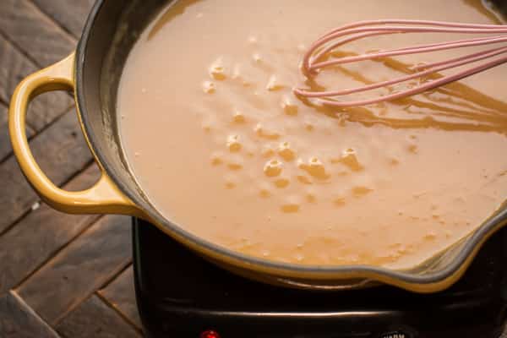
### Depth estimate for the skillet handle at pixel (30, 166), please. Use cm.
around 63.1 centimetres

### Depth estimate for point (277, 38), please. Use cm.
around 76.6 centimetres

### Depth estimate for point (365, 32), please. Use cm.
around 74.4 centimetres

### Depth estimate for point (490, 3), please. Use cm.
around 78.8 centimetres

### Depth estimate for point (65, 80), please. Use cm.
around 67.2 centimetres

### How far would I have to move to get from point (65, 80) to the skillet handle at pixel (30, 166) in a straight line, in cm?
around 7.4 centimetres

